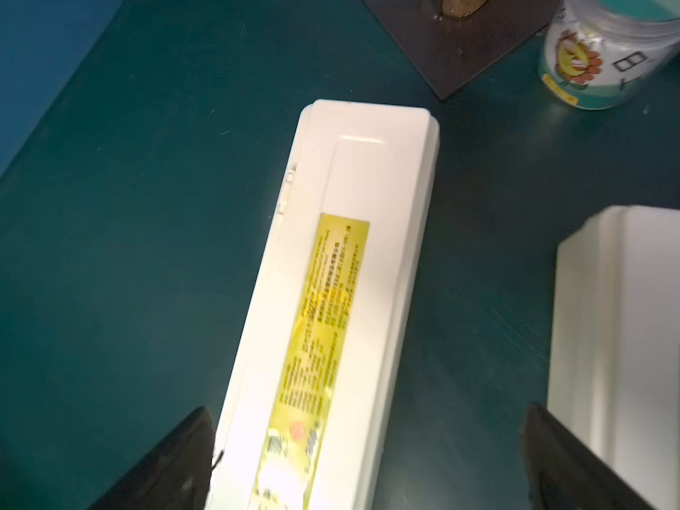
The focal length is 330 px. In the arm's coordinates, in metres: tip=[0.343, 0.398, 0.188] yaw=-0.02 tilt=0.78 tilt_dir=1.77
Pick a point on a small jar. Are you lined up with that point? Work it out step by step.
Small jar: at (604, 62)
Spot straight below the gripper: (407, 383)
Offset right in the image ≈ 0.140 m
Offset up in the image ≈ 0.190 m
Image right, in the arm's axes = (cos(yaw), sin(yaw)) = (cos(-0.02), sin(-0.02)) = (1.000, -0.020)
Image up, in the arm's axes = (-sin(yaw), cos(yaw)) = (0.020, 1.000)
Move = offset right * image right + offset up * image up = 0.140 * (1.000, -0.020) + 0.190 * (0.020, 1.000) = (0.144, 0.187) m
Goal = tip + move = (0.343, 0.398) + (0.144, 0.187) = (0.487, 0.585) m
Distance to move = sqrt(0.144^2 + 0.187^2) = 0.236 m
Lined up (within 0.02 m)? 0.236 >= 0.02, so no
